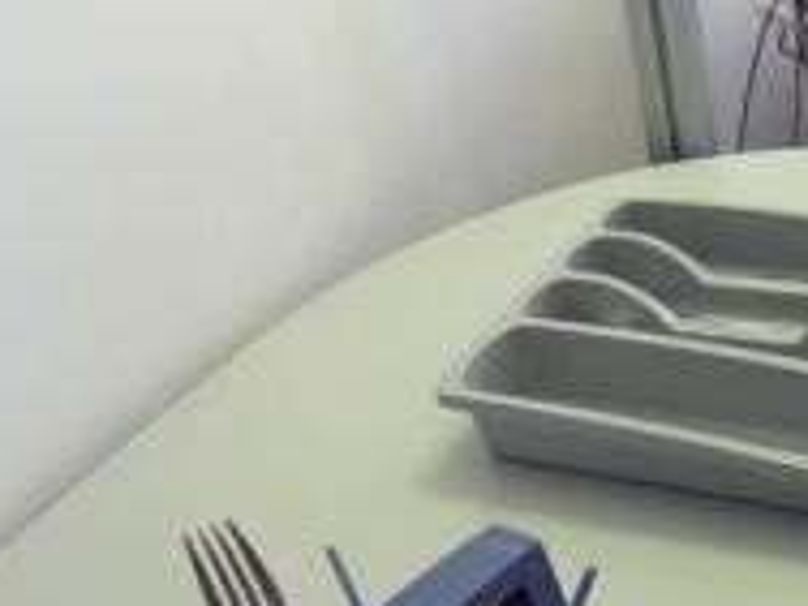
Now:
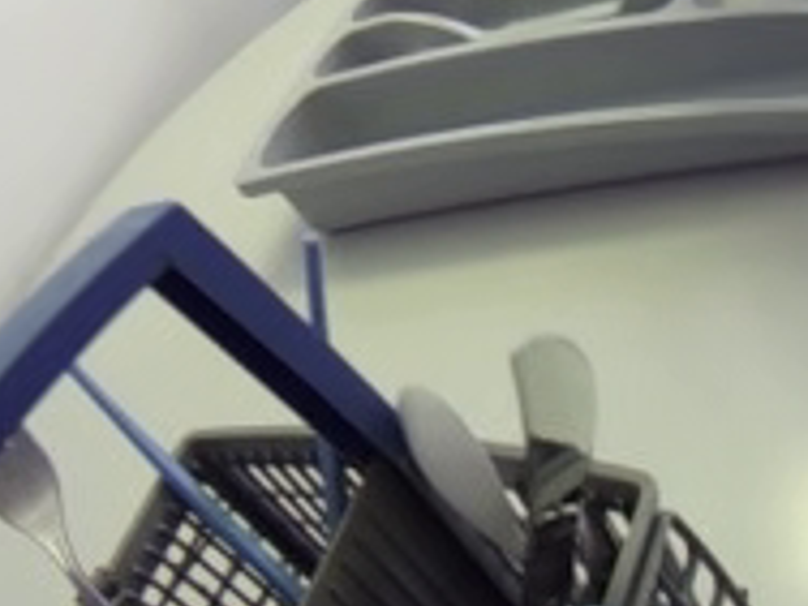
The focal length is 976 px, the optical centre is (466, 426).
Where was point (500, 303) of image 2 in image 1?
[634, 578]
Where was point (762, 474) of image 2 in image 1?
out of view
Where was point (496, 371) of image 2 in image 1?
out of view
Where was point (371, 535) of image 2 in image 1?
out of view
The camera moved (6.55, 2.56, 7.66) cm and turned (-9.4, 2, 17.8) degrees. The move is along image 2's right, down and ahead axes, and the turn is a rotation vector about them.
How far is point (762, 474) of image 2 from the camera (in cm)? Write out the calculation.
In image 1: out of view, so can't triangulate
Depth ≈ 32.6 cm
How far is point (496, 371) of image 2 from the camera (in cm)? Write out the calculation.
In image 1: out of view, so can't triangulate
Depth ≈ 41.6 cm
